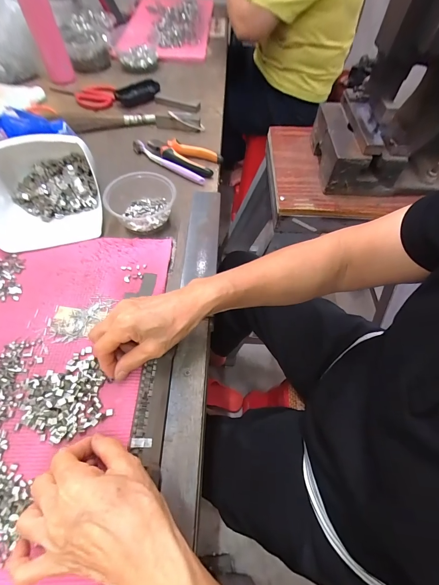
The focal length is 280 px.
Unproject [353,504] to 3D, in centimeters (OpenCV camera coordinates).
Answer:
(14.3, 22.5, 29.9)

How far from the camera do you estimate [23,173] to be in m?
0.473

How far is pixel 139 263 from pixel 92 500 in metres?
0.281

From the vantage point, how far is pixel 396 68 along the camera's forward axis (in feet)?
1.465

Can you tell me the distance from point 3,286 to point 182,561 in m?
0.378

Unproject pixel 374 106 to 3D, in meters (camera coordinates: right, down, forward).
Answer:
(0.277, -0.331, 0.501)

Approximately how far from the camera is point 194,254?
0.427 meters

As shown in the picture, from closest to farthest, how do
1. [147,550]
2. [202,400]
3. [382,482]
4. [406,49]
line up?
[147,550] < [382,482] < [202,400] < [406,49]

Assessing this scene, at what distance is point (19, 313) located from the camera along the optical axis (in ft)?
1.191

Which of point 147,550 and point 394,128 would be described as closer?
point 147,550

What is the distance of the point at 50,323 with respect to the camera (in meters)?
0.355

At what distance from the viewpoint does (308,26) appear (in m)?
0.873

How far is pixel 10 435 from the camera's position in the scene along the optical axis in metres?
0.289

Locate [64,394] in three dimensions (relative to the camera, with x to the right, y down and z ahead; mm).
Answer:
(-166, 109, 301)

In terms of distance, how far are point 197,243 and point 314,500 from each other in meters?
0.406

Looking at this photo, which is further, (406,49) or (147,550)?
(406,49)

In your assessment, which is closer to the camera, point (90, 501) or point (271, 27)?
point (90, 501)

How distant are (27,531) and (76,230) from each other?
37.6cm

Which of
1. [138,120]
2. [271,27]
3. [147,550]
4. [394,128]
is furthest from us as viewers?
[271,27]

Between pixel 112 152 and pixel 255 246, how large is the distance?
2.161ft

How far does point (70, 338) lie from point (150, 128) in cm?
50.1

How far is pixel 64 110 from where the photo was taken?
657 millimetres

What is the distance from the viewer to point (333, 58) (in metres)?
0.941
